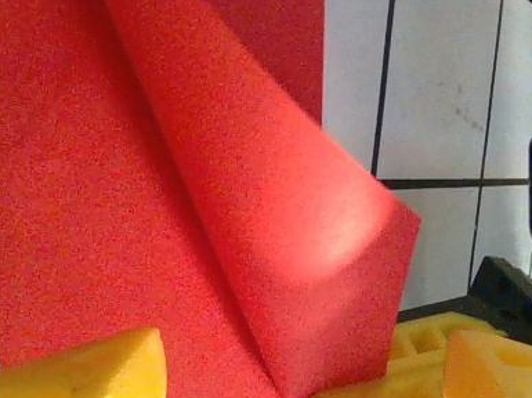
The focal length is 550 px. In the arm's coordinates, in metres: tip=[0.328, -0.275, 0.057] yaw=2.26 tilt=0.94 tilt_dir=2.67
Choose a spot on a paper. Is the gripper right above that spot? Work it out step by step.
Paper: at (136, 177)
Going straight down, the gripper lands at: (148, 295)
Error right in the image ≈ -0.003 m
Error up in the image ≈ 0.027 m
Image right, in the arm's axes = (cos(yaw), sin(yaw)) = (cos(2.26), sin(2.26)) = (-0.636, 0.772)
Image up, in the arm's axes = (-sin(yaw), cos(yaw)) = (-0.772, -0.636)
Move = error right * image right + error up * image up = -0.003 * (-0.636, 0.772) + 0.027 * (-0.772, -0.636) = (-0.019, -0.019) m
New position = tip + move = (0.328, -0.275) + (-0.019, -0.019) = (0.309, -0.294) m
Length of the move = sqrt((-0.019)^2 + (-0.019)^2) = 0.027 m
Lined up (within 0.02 m)? 0.027 >= 0.02, so no
